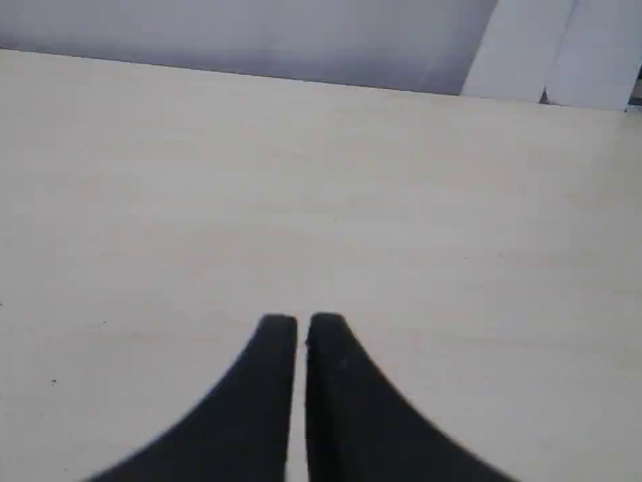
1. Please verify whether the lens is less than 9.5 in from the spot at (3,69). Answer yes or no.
no
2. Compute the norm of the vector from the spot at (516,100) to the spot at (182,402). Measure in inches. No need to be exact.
24
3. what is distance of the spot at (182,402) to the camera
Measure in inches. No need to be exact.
12
